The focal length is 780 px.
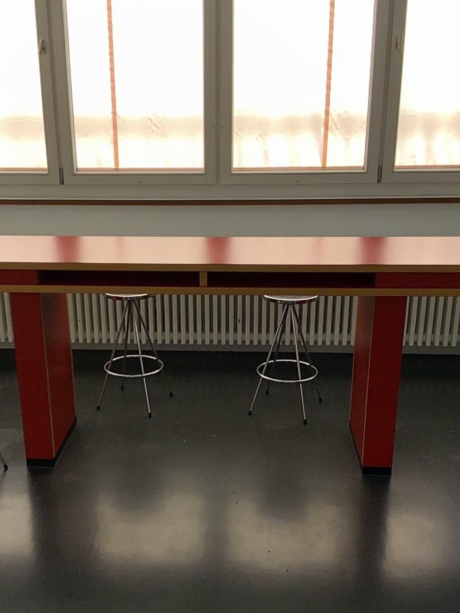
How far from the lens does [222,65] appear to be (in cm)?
420

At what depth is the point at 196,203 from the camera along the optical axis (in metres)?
4.42

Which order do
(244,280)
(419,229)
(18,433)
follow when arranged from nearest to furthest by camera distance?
(244,280)
(18,433)
(419,229)

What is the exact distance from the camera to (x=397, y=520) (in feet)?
9.34

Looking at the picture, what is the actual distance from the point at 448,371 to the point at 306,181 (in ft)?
4.29

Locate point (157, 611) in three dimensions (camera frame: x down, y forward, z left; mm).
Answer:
(939, 2332, 224)

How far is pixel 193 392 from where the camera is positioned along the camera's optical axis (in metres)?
3.99

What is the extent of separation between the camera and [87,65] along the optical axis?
171 inches

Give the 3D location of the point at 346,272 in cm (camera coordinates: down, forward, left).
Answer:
(-12, 293, -43)

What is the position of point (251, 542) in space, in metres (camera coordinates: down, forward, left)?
(0.83, 2.71, -0.08)

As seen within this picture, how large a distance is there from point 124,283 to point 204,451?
88 centimetres

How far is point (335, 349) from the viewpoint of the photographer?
455cm

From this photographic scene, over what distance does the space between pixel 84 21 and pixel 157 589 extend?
10.3ft

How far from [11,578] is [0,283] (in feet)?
3.63

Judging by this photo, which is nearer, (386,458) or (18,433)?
(386,458)

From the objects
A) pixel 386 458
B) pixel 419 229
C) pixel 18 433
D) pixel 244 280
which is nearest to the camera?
pixel 244 280

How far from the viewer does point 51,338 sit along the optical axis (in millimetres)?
3129

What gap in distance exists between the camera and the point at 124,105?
4.38 metres

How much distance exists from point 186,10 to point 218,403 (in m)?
2.08

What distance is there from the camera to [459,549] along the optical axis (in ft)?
8.75

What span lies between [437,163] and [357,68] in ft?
2.23

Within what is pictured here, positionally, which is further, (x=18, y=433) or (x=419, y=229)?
(x=419, y=229)
